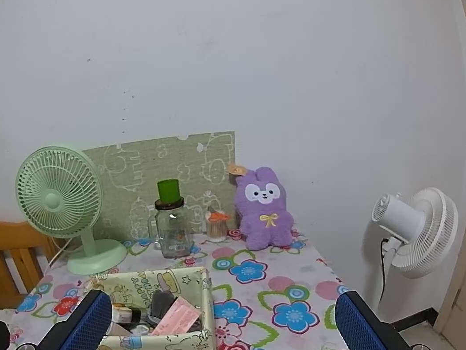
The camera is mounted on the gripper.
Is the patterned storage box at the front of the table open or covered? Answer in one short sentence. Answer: The box is open at the top.
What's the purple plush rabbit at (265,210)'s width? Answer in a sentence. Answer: To fit around the purple plush rabbit at (265,210), the fingers should spread 0.128 m.
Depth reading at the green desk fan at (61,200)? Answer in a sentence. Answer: The green desk fan at (61,200) appears at a camera distance of 0.503 m.
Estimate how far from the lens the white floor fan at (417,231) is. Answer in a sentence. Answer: The distance between the lens and the white floor fan at (417,231) is 0.654 m.
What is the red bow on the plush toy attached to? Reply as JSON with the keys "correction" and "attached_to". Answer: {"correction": "The bow is yellow, not red.", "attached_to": "the front of the toy's body"}
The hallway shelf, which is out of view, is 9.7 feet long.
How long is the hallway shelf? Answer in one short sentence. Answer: The hallway shelf is 9.7 feet long.
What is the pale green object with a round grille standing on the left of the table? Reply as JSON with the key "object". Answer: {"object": "fan"}
